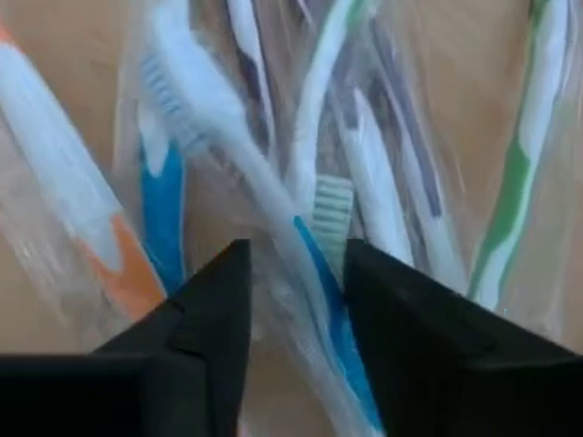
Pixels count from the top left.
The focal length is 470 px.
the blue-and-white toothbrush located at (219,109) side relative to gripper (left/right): Left
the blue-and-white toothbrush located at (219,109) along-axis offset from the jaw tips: 17 mm
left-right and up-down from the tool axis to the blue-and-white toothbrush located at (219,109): Left 18 mm and up 31 mm
